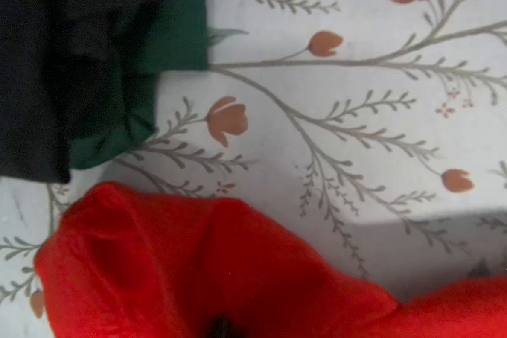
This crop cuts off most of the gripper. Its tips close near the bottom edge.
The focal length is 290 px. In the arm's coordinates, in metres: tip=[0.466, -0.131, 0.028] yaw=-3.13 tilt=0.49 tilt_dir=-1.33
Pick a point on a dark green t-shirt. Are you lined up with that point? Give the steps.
Dark green t-shirt: at (182, 3)
Where the gripper would land: (247, 336)
Offset right in the picture ≈ -0.021 m
Offset up in the picture ≈ 0.103 m
Picture right, in the arm's axes = (cos(yaw), sin(yaw)) = (cos(-3.13), sin(-3.13)) = (-1.000, -0.012)
Picture up, in the arm's axes = (-sin(yaw), cos(yaw)) = (0.012, -1.000)
Move = offset right * picture right + offset up * picture up = -0.021 * (-1.000, -0.012) + 0.103 * (0.012, -1.000) = (0.022, -0.103) m
Target = tip + move = (0.466, -0.131) + (0.022, -0.103) = (0.488, -0.234) m
Distance to move = sqrt(0.022^2 + (-0.103)^2) = 0.105 m
Lined up (within 0.02 m)? 0.105 >= 0.02, so no
